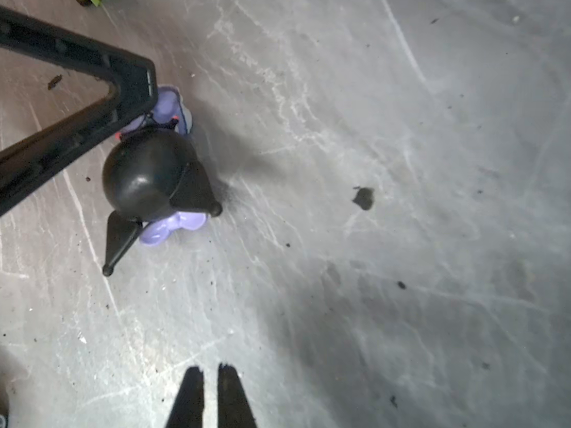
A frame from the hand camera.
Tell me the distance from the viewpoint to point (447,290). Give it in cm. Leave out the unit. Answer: 12.3
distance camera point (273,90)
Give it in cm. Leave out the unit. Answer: 13.9
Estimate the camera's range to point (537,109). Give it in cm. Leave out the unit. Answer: 12.3
